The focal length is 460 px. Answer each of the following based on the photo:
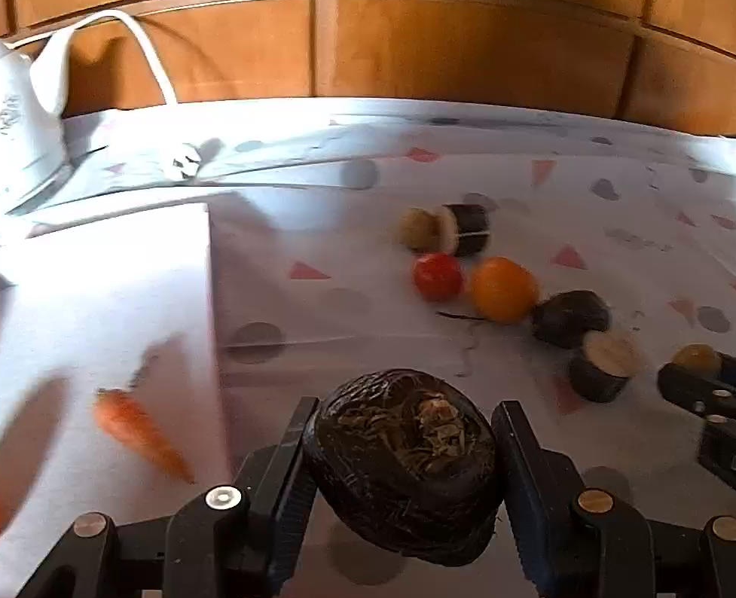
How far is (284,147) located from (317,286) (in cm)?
20.9

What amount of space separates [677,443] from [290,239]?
267 mm

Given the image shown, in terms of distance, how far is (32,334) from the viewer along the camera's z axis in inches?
9.01

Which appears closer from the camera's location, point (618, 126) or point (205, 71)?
point (205, 71)

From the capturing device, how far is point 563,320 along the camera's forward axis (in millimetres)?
222

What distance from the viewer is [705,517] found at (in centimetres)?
15.6

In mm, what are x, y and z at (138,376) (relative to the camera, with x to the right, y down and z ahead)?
(-116, 39, 211)

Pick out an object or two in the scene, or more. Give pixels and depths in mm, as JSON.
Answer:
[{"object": "carrot", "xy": [141, 434], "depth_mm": 171}]

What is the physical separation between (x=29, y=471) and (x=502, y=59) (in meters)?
0.557

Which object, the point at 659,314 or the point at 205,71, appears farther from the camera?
the point at 205,71

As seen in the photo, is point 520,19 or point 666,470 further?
point 520,19

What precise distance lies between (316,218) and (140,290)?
0.135 metres

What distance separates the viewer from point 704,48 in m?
0.439

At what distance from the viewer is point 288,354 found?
9.12 inches

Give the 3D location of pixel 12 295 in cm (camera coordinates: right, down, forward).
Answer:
(-25.0, -0.1, 25.3)

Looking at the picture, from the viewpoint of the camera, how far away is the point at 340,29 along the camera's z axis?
43.2cm

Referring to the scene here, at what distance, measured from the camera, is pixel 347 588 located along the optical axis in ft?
0.473

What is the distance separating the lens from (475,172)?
0.370 meters
